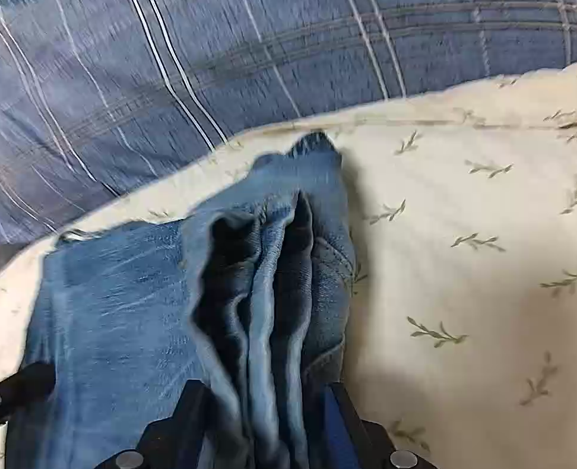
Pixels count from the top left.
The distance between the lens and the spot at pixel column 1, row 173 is 34.5 cm.
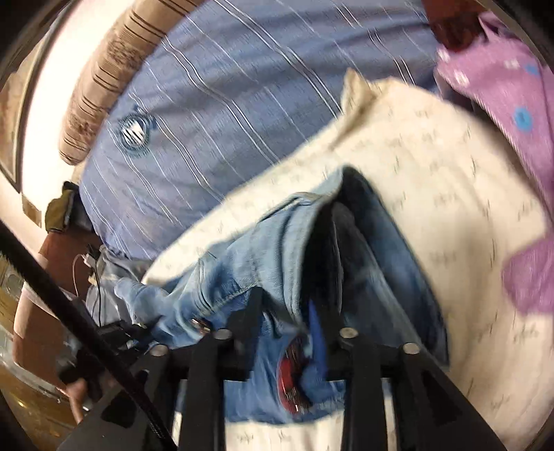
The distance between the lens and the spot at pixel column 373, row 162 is 24.5 cm.
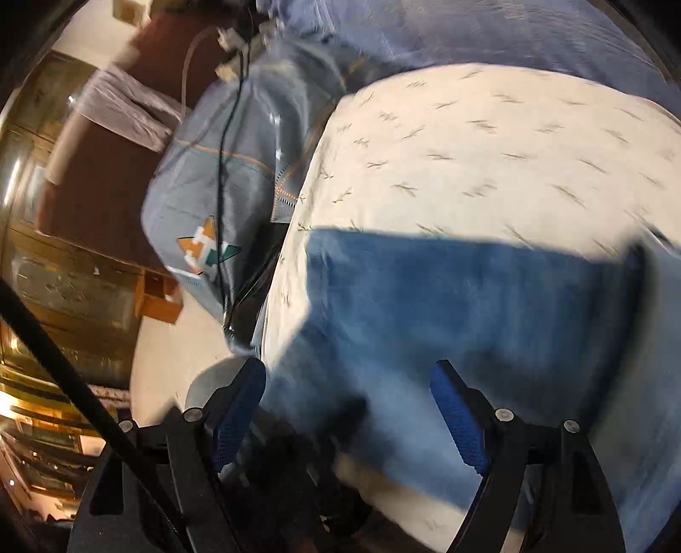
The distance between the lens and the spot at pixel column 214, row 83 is 34.8 cm.
